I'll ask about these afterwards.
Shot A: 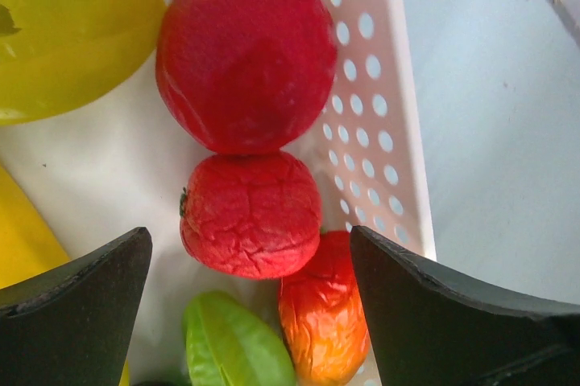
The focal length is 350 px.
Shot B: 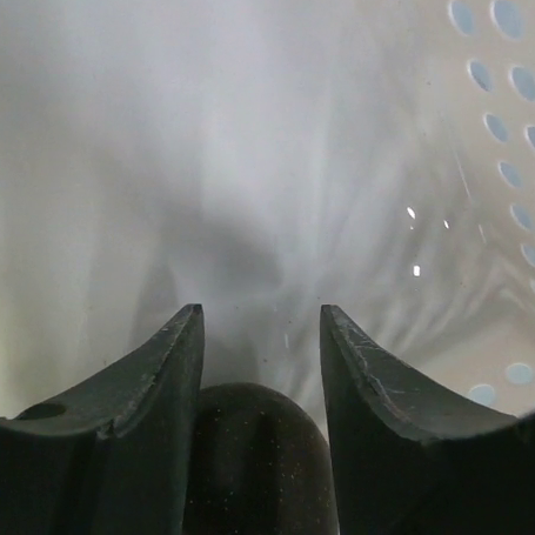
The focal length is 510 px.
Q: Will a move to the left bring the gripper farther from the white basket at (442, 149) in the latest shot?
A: Yep.
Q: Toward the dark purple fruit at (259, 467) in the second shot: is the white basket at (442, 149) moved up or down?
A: Down.
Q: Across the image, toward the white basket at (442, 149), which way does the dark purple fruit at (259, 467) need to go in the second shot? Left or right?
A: Right.
